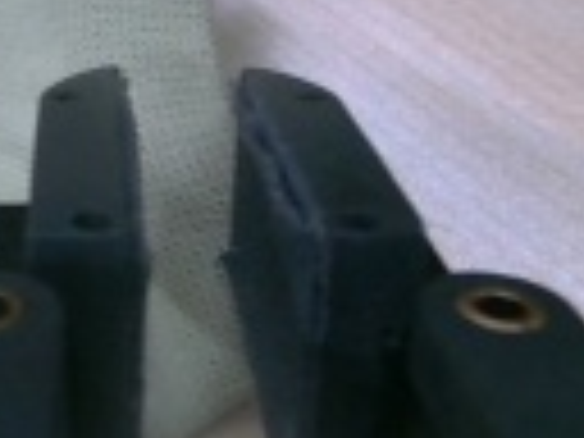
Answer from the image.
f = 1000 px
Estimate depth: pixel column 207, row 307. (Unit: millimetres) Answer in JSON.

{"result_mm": 100}

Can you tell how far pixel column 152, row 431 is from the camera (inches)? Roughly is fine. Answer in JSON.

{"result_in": 4}

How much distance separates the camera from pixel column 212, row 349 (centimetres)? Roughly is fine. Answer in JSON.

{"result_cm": 10}

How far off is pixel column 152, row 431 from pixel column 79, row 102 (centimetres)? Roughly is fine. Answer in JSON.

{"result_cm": 4}

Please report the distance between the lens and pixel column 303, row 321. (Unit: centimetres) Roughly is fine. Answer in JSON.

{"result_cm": 7}

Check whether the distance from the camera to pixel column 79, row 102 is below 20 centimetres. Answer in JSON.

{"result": true}

